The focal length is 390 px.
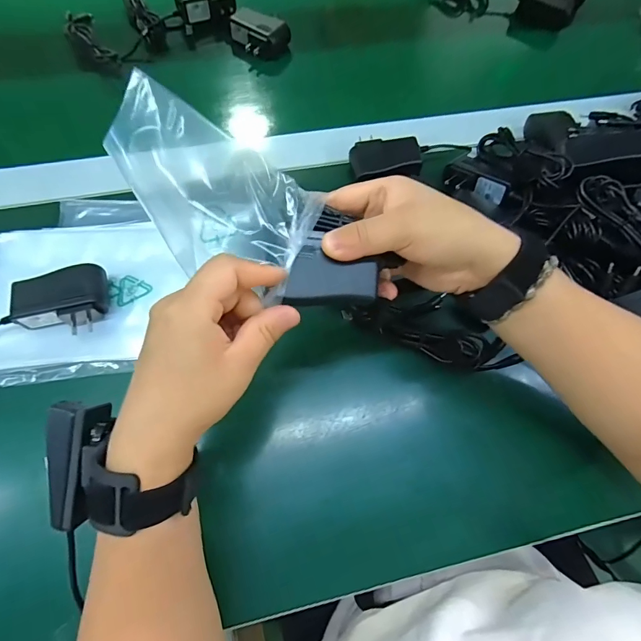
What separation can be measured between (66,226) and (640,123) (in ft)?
2.00

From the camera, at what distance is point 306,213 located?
24.9cm

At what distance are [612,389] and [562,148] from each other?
0.26m

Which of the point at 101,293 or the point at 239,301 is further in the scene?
the point at 101,293

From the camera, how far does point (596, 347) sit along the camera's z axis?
0.26 meters

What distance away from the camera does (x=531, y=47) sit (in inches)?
24.56

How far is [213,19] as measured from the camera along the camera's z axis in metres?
0.54

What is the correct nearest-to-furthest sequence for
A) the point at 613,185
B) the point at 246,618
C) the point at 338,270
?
the point at 338,270 → the point at 246,618 → the point at 613,185

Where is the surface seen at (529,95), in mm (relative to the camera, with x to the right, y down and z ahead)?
(353, -379, 668)

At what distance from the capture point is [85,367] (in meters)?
0.34

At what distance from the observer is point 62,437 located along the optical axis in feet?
0.75

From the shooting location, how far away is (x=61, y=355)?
1.122 ft

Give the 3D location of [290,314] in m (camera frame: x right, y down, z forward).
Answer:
(-0.018, -0.004, 0.234)

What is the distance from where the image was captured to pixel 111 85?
523 mm

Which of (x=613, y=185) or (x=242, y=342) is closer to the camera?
(x=242, y=342)

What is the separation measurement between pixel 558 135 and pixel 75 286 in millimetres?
526

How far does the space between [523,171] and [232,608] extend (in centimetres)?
44.9

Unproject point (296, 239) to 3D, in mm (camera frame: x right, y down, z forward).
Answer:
(-15, -50, 243)

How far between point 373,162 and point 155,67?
1.096ft

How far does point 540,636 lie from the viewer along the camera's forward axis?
19.4 cm

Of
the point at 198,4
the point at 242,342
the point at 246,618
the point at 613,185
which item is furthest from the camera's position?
the point at 198,4

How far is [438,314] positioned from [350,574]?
22.9cm

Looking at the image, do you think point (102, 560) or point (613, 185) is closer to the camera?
point (102, 560)
